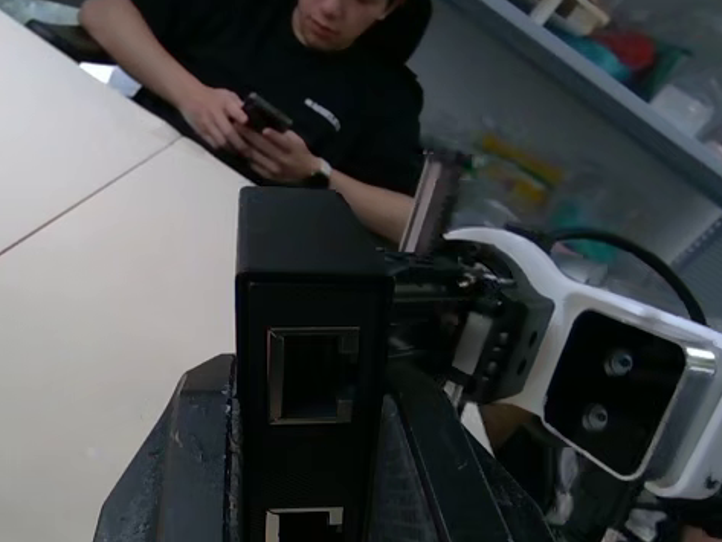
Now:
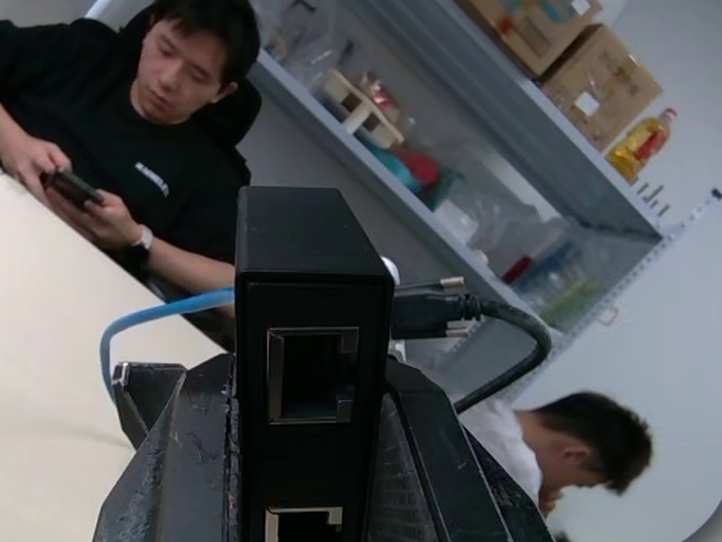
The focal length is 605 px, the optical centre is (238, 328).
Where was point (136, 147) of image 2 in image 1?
[304, 82]
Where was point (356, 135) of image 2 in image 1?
[547, 25]
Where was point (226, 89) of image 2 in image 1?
[394, 2]
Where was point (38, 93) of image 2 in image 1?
[202, 43]
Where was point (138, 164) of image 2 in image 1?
[307, 100]
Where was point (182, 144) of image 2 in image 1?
[350, 71]
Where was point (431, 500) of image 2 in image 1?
on the gripper
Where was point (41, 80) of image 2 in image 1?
[203, 28]
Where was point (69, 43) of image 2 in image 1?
out of view
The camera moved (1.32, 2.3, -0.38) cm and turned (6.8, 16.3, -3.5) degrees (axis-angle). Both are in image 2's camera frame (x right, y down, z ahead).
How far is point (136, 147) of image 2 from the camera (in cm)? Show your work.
Match in image 1: (304, 82)
Lens distortion: small
Corrected for the turn = (304, 82) rotated by (-6.8, -16.3, 3.5) degrees = (144, 160)
Shift in y = 160 - 147 = 13 px
Pixels from centre = 160 - 328 = -168 px
Depth = (focal length · move down - pixels from centre · move ahead) / shift = (605 · 2.3 - (-168) · (-0.38)) / 13 = (1391.5 - 63.84) / 13 = 1327.66 / 13 = 102.1 cm
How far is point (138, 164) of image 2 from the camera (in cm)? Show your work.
Match in image 1: (307, 100)
Lens distortion: small
Corrected for the turn = (307, 100) rotated by (-6.8, -16.3, 3.5) degrees = (145, 177)
Shift in y = 177 - 164 = 13 px
Pixels from centre = 177 - 328 = -151 px
Depth = (focal length · move down - pixels from centre · move ahead) / shift = (605 · 2.3 - (-151) · (-0.38)) / 13 = (1391.5 - 57.38) / 13 = 1334.12 / 13 = 102.6 cm
